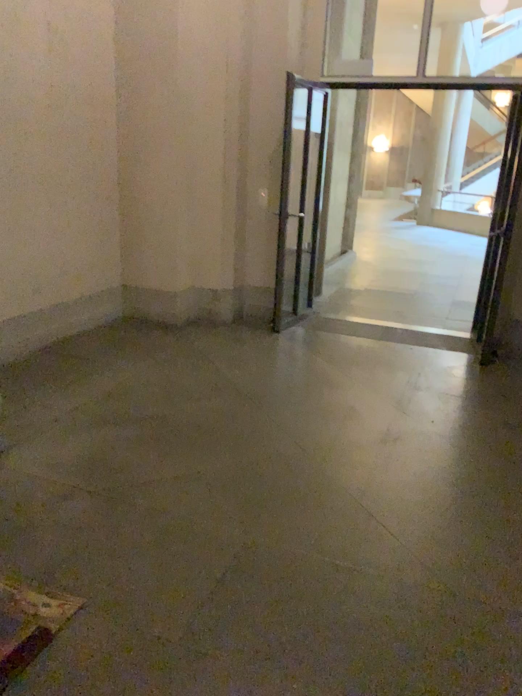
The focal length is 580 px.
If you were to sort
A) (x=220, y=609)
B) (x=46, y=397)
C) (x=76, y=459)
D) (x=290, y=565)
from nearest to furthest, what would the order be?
1. (x=220, y=609)
2. (x=290, y=565)
3. (x=76, y=459)
4. (x=46, y=397)

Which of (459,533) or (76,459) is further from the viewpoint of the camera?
(76,459)

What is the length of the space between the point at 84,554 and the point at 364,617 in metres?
1.06

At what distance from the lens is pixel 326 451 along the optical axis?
3098 mm

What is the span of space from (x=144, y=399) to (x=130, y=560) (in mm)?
1511

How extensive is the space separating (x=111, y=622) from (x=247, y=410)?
176 cm

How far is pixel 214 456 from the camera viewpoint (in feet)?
9.80

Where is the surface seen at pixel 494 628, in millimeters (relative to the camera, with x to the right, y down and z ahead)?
(792, 961, 1975)

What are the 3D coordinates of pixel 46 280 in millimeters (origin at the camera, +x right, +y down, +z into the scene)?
(-1598, -488, 4293)

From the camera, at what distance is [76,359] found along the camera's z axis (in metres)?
4.24

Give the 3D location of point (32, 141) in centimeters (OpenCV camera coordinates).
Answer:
(-157, -140, 397)

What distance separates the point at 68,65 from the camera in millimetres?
4305

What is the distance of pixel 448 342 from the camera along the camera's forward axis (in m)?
5.00

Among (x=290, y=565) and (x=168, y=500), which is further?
(x=168, y=500)

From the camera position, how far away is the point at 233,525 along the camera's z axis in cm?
245

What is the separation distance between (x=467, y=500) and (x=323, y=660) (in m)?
1.22

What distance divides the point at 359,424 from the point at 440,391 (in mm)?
858

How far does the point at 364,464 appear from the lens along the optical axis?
2979mm

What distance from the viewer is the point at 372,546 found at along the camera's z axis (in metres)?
2.36

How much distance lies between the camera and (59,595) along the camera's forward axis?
2004 millimetres

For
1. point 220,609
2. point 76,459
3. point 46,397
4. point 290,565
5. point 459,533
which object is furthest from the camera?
point 46,397

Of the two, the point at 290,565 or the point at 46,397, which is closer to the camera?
the point at 290,565

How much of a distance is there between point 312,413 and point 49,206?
2.44 meters
